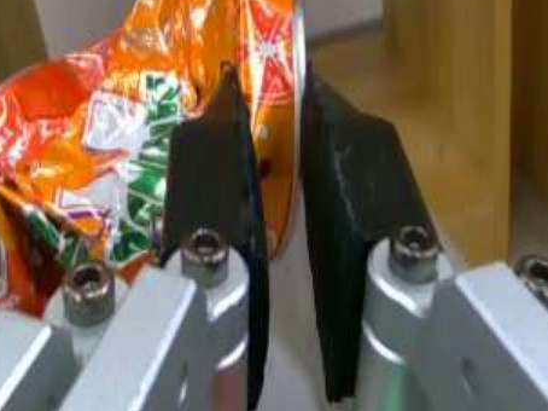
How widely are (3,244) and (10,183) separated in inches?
0.42

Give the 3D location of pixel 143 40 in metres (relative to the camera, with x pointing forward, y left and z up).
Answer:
(0.157, 0.037, 0.034)

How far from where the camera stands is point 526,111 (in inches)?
29.36

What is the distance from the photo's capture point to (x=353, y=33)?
36.74 inches

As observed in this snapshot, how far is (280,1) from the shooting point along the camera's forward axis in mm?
143

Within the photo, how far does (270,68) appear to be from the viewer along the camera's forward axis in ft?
0.45

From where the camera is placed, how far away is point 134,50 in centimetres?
15.5

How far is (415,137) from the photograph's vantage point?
0.71 meters

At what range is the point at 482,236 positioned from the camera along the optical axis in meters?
0.66

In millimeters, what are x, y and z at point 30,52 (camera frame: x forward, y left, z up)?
(766, 338, 157)

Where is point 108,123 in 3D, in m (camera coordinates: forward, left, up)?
(0.142, 0.042, 0.015)

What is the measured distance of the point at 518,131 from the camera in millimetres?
778

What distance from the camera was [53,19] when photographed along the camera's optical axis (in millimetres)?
964
